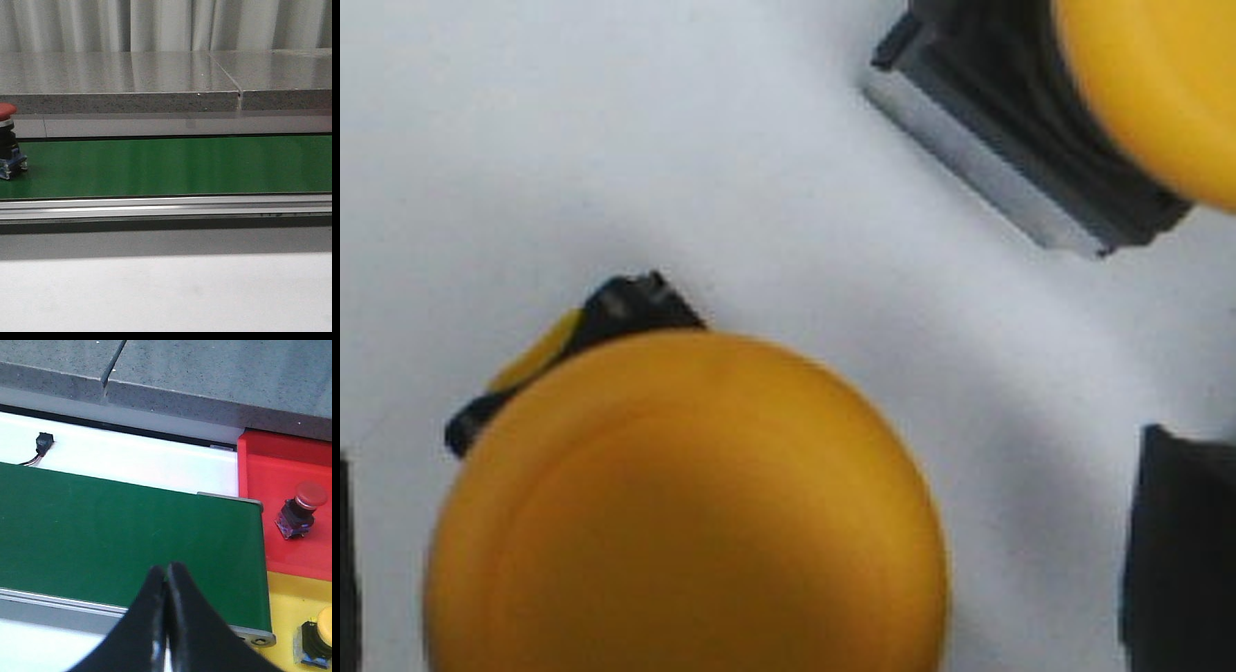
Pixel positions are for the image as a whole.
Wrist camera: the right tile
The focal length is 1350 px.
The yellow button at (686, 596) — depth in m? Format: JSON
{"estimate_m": 0.099}
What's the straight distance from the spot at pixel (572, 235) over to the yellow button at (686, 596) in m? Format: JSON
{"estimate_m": 0.082}
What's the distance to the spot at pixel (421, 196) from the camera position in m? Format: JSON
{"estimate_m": 0.169}
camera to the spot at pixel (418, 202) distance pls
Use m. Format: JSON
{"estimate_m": 0.169}
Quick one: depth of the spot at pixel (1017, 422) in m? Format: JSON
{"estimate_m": 0.180}
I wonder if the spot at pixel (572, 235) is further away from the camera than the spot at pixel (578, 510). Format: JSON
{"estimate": true}
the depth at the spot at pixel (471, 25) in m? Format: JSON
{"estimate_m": 0.168}
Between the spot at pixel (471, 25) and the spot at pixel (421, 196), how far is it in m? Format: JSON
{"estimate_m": 0.022}
